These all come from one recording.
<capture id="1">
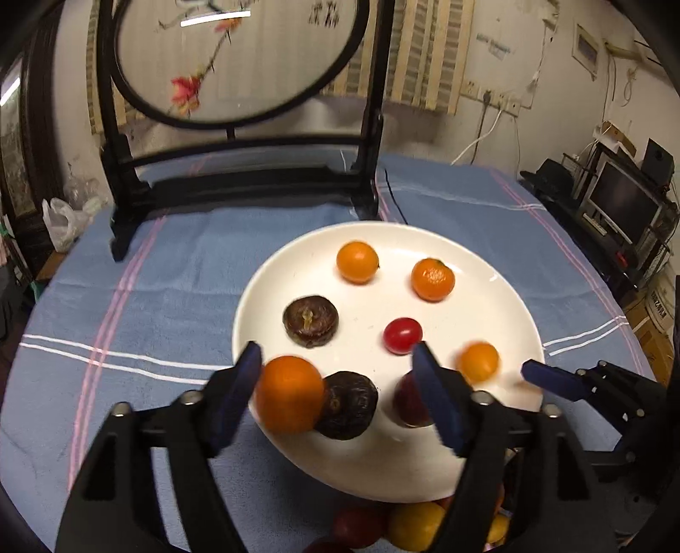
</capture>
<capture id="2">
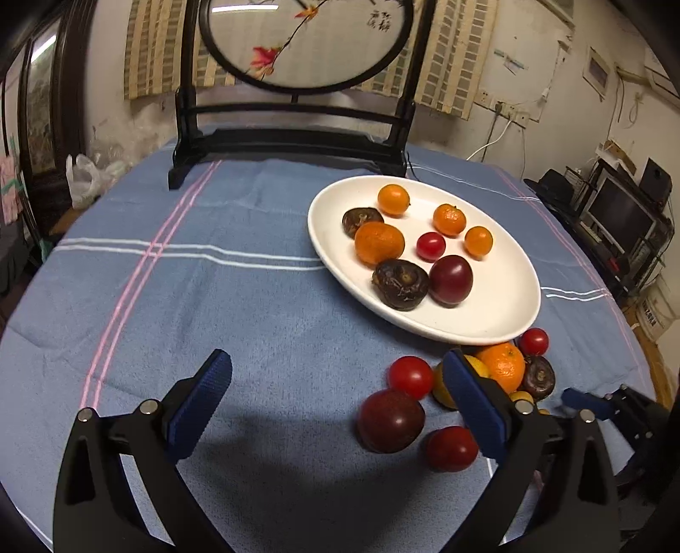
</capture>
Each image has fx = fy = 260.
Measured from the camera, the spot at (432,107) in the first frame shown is 28.7 in away.
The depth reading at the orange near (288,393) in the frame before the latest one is 4.9 in.
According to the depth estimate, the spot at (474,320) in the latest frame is 8.3 in from the camera.
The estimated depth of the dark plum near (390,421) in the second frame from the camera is 4.7 in.
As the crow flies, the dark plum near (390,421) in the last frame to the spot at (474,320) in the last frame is 5.4 in.
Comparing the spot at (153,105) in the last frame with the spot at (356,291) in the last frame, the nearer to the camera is the spot at (356,291) in the last frame.
